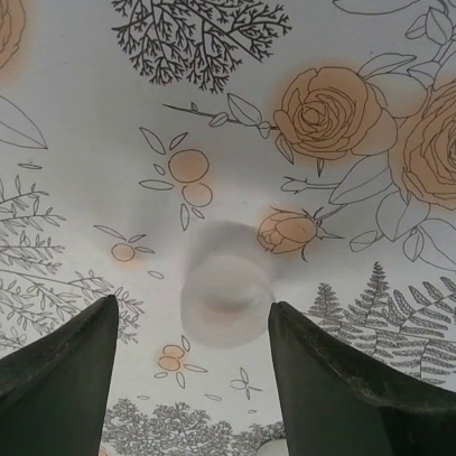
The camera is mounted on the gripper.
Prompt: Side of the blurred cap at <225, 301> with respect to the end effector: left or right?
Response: right

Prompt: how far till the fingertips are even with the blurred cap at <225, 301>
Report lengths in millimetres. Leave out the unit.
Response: 11

